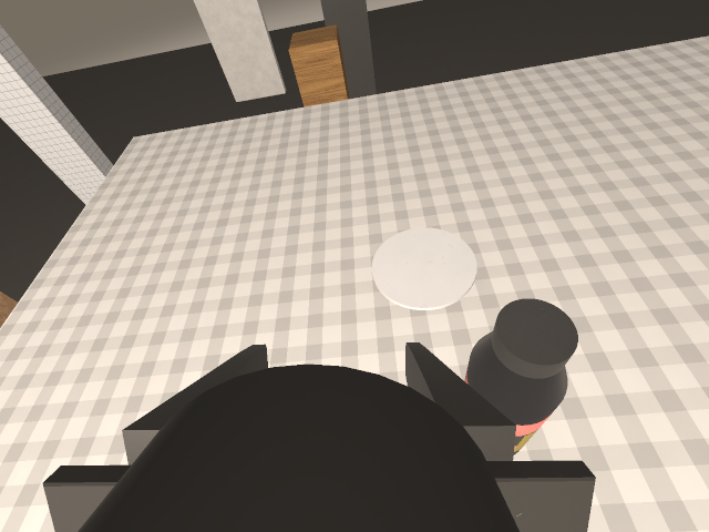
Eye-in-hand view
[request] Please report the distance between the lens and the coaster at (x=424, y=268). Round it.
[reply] 33cm
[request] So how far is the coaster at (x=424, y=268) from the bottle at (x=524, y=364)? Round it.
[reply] 20cm
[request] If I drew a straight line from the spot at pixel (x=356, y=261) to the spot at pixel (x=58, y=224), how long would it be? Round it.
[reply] 255cm
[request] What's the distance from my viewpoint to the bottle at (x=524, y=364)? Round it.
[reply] 14cm
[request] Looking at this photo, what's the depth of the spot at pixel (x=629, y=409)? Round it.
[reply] 23cm
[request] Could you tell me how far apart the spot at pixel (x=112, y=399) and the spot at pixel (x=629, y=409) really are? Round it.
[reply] 39cm
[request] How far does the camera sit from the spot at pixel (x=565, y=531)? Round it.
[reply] 8cm
